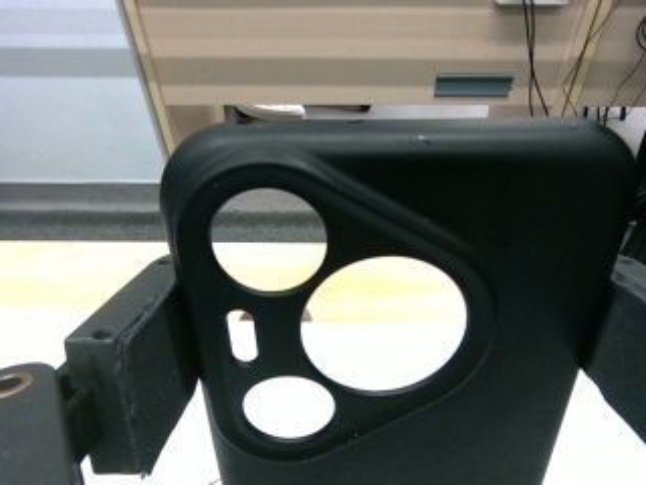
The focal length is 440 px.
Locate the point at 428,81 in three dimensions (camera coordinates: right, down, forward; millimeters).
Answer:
(297, -448, 1205)

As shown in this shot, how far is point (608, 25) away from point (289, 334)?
1362 millimetres

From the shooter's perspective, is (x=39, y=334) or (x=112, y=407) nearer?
(x=112, y=407)

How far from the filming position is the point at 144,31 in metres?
1.168

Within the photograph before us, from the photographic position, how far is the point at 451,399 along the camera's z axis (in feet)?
0.288

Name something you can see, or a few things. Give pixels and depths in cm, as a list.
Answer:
- black phone case [408,182]: 7.1 cm

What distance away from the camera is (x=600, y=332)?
8.0 cm

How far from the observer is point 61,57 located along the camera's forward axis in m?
1.189

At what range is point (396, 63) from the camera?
3.867ft

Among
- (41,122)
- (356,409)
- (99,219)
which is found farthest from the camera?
(99,219)

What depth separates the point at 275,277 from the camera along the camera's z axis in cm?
32.4

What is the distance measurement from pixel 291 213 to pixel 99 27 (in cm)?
71.4

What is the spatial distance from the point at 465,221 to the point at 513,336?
0.087ft

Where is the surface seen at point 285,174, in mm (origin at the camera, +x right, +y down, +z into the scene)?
(-6, -11, 71)

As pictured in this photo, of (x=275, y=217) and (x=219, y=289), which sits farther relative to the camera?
(x=275, y=217)

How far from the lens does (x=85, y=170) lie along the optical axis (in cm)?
142.3

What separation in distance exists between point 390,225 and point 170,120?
1392mm

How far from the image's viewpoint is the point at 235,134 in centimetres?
7.3
